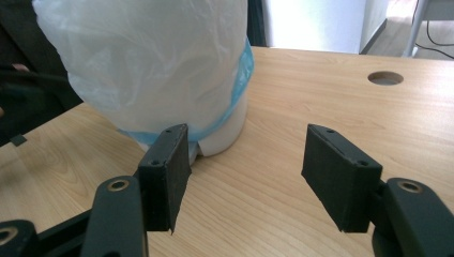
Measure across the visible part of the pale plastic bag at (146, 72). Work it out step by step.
True size: about 19.2 cm
Endpoints: (69, 72), (251, 72)
Size in pixels = 251 - 69 = 182 px
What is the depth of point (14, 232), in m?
0.05
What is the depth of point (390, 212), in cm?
6.2
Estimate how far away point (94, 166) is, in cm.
35.1
